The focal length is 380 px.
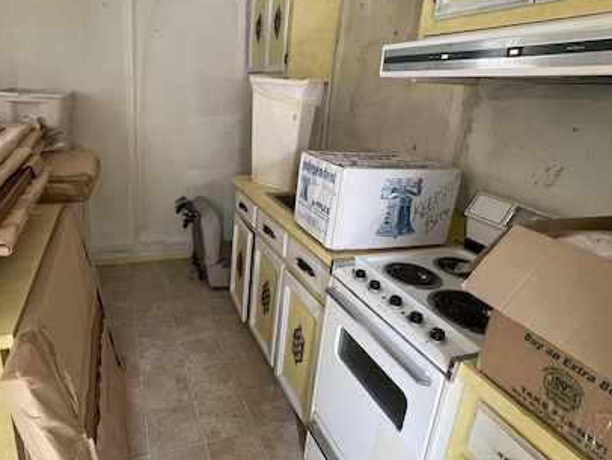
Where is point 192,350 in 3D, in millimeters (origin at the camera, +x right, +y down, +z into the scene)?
(-661, 674, 2175)

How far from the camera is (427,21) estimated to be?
1.31 m

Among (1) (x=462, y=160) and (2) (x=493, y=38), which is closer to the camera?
(2) (x=493, y=38)

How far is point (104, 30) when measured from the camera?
241 centimetres

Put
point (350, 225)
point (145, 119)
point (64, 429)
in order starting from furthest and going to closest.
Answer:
point (145, 119)
point (350, 225)
point (64, 429)

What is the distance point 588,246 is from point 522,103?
802 mm

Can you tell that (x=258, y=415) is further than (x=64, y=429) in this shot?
Yes

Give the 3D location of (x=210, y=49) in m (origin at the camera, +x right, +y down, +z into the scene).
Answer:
(-0.75, -1.40, 2.77)

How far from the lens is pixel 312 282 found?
156 centimetres

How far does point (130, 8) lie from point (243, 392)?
257cm

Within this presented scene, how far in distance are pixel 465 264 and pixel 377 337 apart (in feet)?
1.75

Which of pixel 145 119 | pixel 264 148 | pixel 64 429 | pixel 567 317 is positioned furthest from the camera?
pixel 145 119

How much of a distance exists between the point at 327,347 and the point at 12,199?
1.10m

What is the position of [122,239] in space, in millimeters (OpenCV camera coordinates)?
(-1514, 67, 2988)

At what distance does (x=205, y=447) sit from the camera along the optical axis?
5.41ft

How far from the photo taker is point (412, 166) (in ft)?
4.83

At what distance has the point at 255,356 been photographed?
87.1 inches

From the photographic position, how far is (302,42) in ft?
7.48

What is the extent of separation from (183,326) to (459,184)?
5.77 ft

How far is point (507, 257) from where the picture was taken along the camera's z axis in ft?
2.53

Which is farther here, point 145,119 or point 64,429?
point 145,119

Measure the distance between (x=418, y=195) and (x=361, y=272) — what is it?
1.30 ft

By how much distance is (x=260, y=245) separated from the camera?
2.07 m
